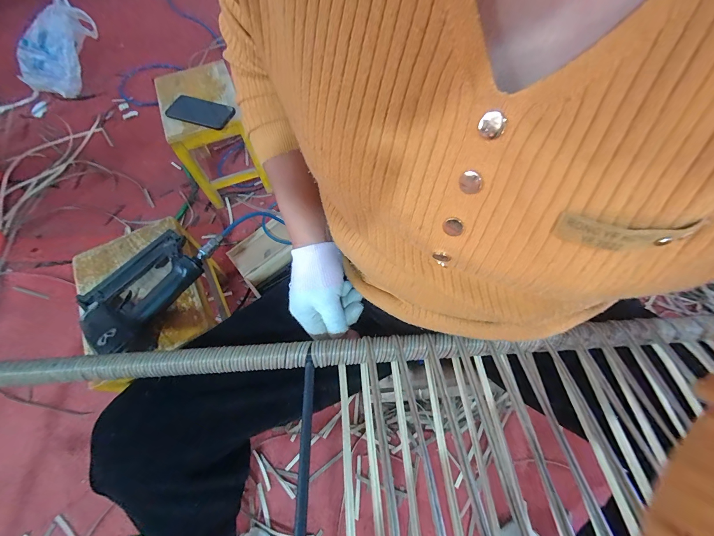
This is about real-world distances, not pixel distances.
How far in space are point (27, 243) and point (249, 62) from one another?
1.030 m

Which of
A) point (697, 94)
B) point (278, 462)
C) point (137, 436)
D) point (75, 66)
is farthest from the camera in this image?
point (75, 66)

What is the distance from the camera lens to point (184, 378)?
1.100 feet

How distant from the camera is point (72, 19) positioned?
119.4 centimetres

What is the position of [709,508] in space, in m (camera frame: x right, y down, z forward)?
(0.181, 0.124, 0.156)

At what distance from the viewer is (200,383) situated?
0.338 meters

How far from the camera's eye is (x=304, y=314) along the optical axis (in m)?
0.348

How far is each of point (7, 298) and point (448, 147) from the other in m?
1.172

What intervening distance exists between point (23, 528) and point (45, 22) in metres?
1.549

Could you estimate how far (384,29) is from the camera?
0.139 m

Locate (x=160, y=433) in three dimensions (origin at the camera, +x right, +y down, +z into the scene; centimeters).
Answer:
(-20.4, 17.2, 31.3)

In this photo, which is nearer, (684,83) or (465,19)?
(684,83)

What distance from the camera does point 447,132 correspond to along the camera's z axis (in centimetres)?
15.5

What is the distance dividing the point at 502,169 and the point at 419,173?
4.2cm

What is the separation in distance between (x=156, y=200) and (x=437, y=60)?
3.609ft

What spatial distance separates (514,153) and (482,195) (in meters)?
0.025

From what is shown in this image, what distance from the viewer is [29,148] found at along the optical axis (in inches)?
41.86

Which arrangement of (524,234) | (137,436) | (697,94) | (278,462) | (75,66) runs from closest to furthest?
(697,94) < (524,234) < (137,436) < (278,462) < (75,66)

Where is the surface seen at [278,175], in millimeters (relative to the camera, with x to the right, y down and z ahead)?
(-88, -104, 339)

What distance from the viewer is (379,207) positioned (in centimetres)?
18.9

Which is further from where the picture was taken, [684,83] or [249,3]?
[249,3]

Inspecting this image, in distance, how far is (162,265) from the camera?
0.555 metres
